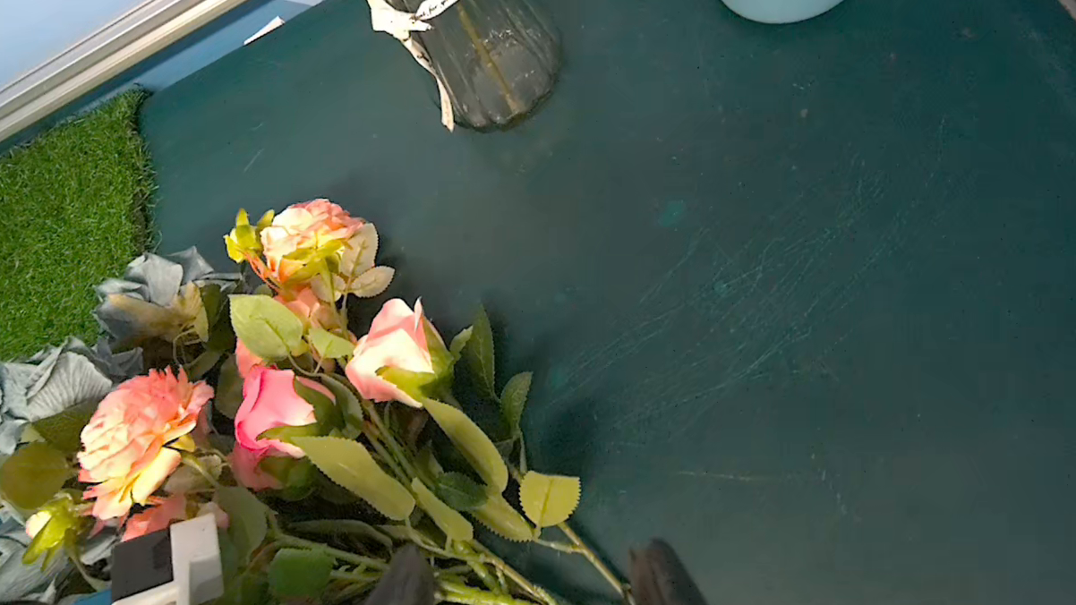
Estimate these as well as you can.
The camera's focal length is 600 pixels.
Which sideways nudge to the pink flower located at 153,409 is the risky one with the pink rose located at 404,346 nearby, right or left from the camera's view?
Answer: Right.
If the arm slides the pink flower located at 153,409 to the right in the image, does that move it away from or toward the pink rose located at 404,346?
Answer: Toward.
